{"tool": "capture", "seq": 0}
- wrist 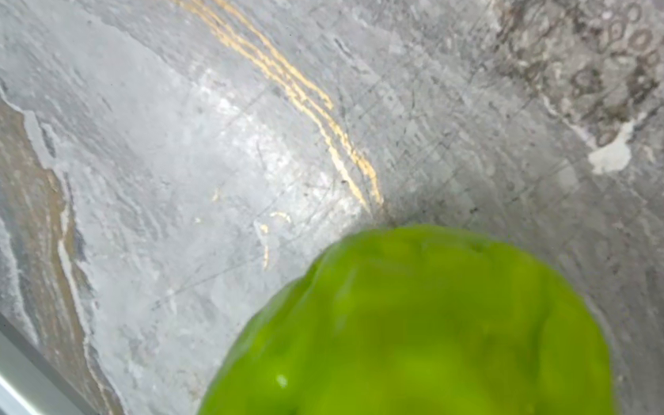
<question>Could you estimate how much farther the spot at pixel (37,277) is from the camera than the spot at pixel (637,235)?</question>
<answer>58 millimeters</answer>
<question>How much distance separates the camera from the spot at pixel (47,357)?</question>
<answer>170 millimeters</answer>
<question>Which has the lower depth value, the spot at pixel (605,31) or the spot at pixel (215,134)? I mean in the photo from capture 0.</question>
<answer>the spot at pixel (605,31)</answer>
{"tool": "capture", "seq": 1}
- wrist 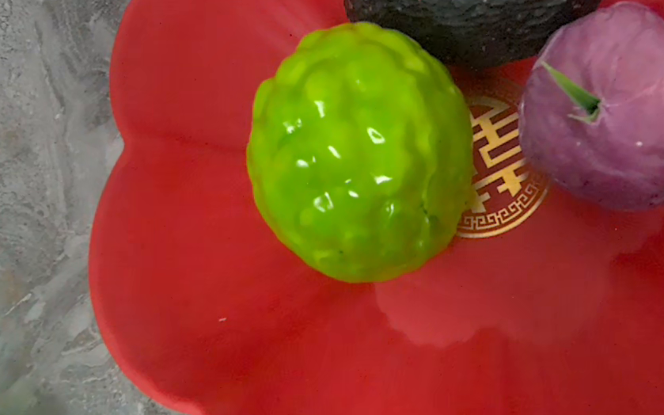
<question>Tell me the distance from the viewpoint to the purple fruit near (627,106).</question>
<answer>131 millimeters</answer>
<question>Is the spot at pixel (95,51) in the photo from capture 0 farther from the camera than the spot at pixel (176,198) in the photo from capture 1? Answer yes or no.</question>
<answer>no</answer>
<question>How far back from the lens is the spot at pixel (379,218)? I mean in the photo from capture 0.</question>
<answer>126 millimeters</answer>
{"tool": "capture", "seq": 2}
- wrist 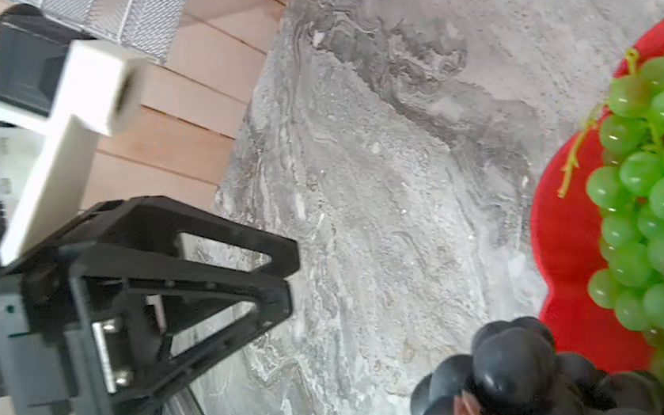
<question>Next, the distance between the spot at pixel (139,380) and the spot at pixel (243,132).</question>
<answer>500 millimeters</answer>
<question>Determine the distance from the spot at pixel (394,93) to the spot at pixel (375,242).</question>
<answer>126 millimeters</answer>
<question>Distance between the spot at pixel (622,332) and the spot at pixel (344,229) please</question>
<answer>278 millimeters</answer>
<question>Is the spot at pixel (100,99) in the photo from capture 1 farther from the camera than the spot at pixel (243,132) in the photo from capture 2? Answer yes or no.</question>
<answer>no</answer>
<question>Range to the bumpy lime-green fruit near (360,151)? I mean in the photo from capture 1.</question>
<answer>140 millimeters</answer>
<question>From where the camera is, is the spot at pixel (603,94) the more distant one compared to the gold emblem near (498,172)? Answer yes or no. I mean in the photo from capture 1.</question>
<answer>no</answer>
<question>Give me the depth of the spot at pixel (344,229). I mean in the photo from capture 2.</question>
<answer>490 millimeters</answer>
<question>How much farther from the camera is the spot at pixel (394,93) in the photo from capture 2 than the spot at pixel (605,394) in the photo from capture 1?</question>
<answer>319 millimeters</answer>
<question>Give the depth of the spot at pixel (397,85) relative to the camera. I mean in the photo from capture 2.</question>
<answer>471 millimeters</answer>
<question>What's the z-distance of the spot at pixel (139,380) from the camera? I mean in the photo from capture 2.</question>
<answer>213 millimeters</answer>
